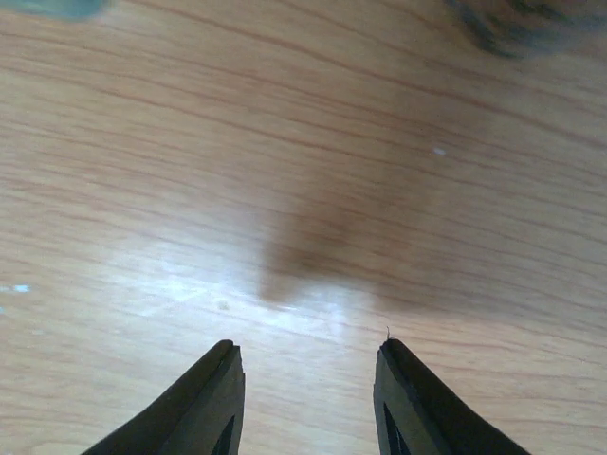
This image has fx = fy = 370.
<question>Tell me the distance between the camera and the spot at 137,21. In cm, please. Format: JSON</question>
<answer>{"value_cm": 9.1}</answer>
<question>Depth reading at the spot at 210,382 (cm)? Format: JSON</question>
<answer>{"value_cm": 7.0}</answer>
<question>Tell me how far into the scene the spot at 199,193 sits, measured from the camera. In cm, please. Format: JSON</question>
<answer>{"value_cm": 10.4}</answer>
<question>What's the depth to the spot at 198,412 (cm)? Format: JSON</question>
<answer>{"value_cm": 6.4}</answer>
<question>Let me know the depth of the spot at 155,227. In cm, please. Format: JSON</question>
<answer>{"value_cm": 10.9}</answer>
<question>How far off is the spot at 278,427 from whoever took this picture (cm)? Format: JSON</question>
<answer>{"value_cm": 12.9}</answer>
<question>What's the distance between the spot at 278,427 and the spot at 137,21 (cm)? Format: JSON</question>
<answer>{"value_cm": 13.1}</answer>
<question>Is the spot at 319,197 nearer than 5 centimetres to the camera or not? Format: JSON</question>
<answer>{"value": false}</answer>
